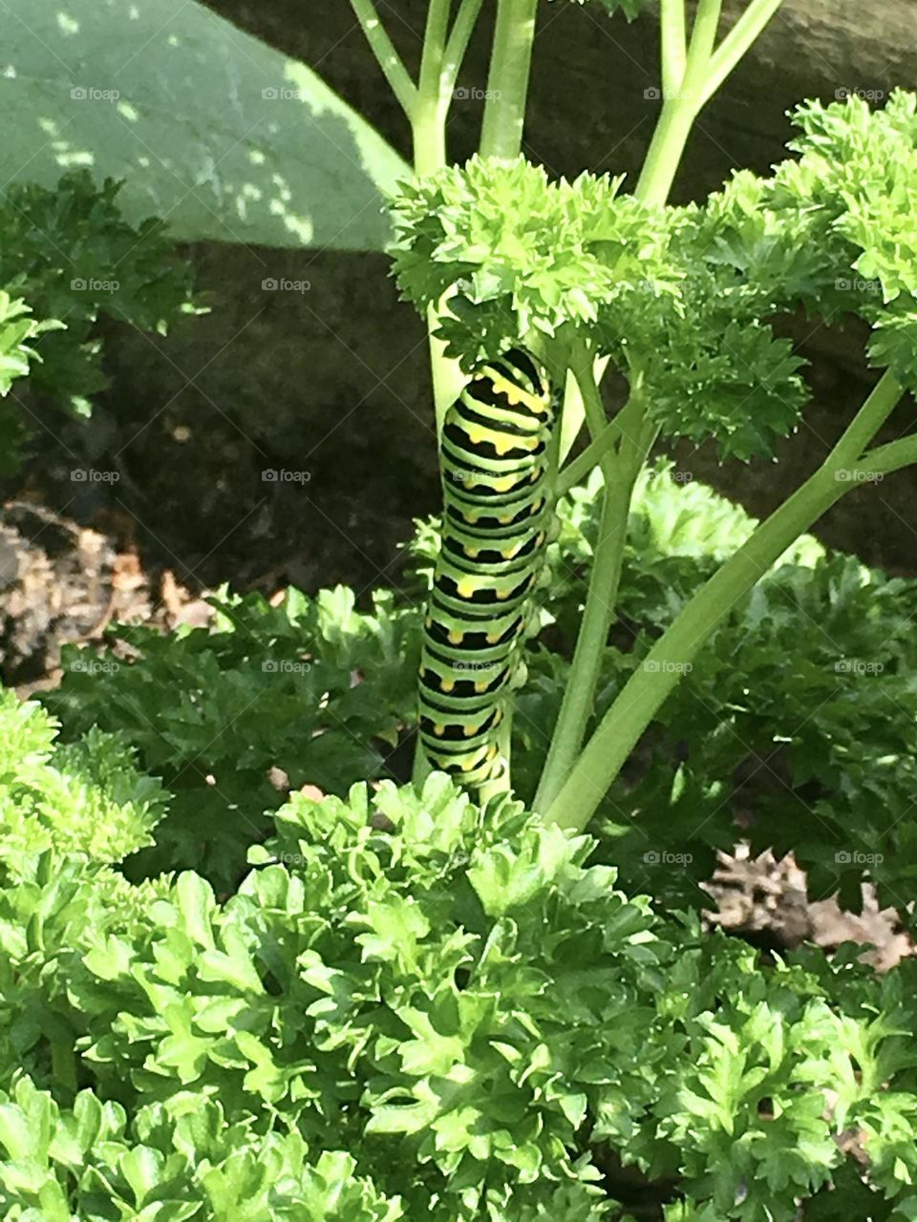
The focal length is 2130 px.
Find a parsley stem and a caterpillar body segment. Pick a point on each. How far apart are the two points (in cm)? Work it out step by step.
Parsley stem: at (716, 610), depth ≈ 20.7 cm
Caterpillar body segment: at (485, 562), depth ≈ 20.9 cm
Difference across the image ≈ 2.3 cm
Depth difference = 20.9 - 20.7 = 0.2 cm
Distance = √(difference across the image² + depth difference²) = √(2.3² + 0.2²) = 2.3 cm
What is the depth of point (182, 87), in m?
0.267
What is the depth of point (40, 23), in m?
0.256
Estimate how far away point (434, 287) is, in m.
0.187
